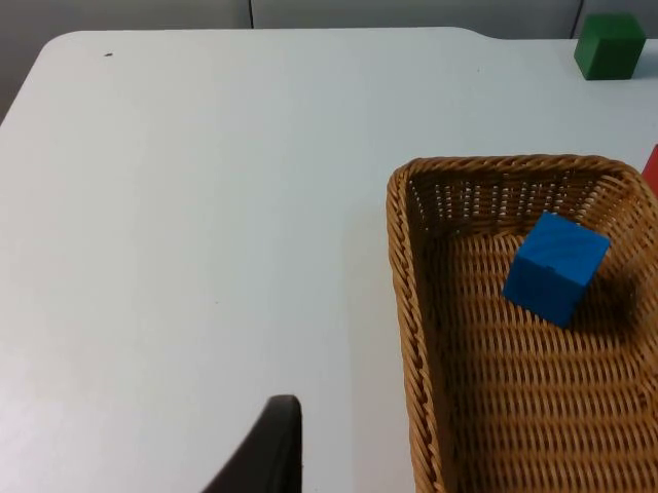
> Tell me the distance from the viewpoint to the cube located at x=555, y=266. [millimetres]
430 millimetres.
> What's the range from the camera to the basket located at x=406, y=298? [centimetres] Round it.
41 centimetres.
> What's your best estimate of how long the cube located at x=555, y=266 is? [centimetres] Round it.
7 centimetres.
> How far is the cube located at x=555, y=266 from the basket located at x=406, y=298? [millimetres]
106 millimetres.
